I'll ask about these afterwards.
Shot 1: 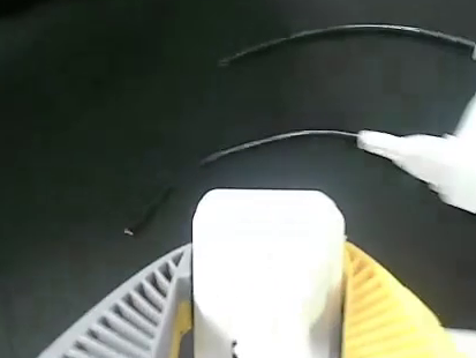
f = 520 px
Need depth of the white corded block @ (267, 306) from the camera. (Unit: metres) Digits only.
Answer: 0.107
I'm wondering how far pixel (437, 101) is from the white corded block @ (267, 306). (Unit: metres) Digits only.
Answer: 0.163
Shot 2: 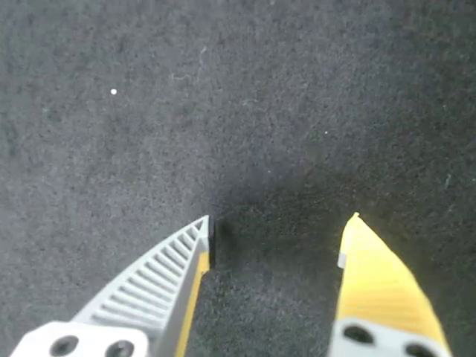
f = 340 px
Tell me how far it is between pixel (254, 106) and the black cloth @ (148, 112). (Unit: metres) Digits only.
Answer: 0.039
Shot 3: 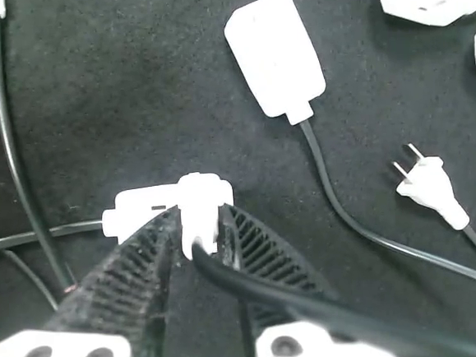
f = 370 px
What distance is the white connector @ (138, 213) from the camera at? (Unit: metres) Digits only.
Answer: 0.155
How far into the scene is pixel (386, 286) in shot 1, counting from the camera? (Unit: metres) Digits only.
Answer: 0.111
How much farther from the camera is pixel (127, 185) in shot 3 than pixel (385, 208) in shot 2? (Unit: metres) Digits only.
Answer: 0.044
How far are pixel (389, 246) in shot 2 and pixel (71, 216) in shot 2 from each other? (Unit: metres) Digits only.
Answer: 0.124
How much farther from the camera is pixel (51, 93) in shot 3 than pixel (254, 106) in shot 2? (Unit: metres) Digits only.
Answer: 0.042
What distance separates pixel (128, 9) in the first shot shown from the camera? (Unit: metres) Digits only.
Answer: 0.280
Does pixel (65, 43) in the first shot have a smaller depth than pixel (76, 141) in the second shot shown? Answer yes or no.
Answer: no
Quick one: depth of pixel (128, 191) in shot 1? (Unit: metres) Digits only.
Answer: 0.246
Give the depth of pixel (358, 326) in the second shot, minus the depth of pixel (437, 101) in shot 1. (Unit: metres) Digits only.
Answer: -0.159
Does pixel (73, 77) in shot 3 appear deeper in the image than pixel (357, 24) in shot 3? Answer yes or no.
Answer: no
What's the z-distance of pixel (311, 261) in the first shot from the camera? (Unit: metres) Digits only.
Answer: 0.110
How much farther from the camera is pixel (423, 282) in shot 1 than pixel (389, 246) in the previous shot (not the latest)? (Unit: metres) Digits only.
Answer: 0.083
